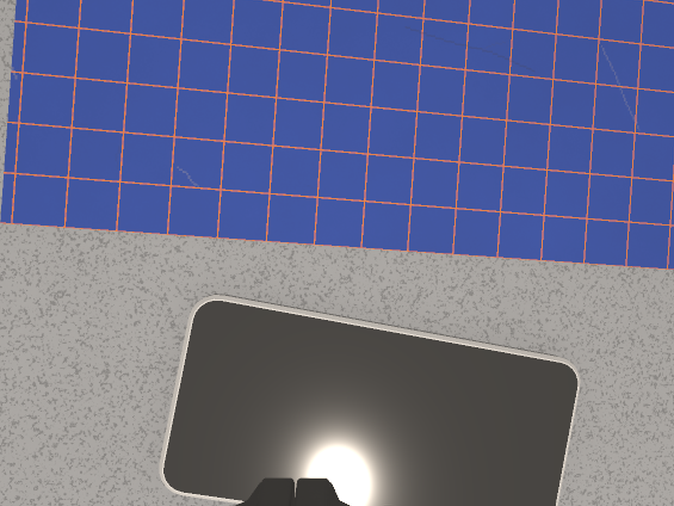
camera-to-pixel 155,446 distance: 220 mm.
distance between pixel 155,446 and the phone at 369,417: 84 mm.
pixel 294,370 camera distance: 217 mm.
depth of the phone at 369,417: 220 mm.
